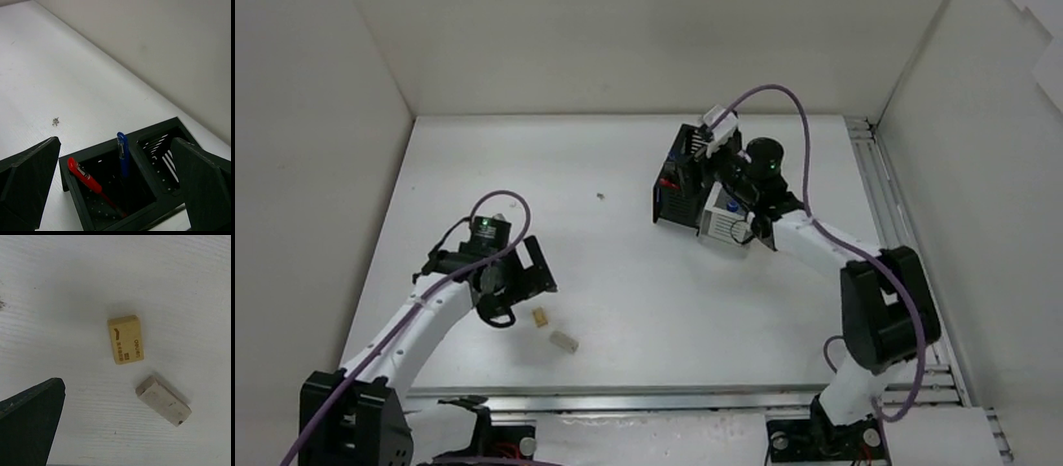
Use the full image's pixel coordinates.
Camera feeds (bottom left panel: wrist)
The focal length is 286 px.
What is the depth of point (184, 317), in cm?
22.0
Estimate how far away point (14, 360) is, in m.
0.196
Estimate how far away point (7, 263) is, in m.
0.169
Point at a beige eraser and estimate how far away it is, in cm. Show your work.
Pixel: (125, 339)
Edges: (122, 317), (131, 362)
Size in the image = sqrt((131 - 122)^2 + (362 - 317)^2) = 46 px
Physical size ≈ 3.4 cm
Depth = focal length * physical size / size in the image = 286 * 3.4 / 46 = 21.1 cm
